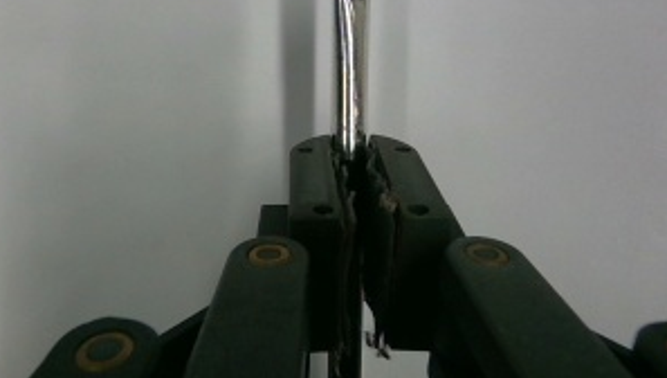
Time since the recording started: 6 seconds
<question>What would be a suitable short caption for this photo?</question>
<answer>Dark gripper holding a shiny rod</answer>
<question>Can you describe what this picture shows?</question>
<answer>A dark two-fingered gripper holds a thin, shiny metallic rod in front of a plain grey surface.</answer>
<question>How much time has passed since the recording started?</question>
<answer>6 seconds</answer>
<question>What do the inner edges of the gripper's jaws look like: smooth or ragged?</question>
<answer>Ragged and torn</answer>
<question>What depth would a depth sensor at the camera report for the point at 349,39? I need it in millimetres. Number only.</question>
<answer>115</answer>
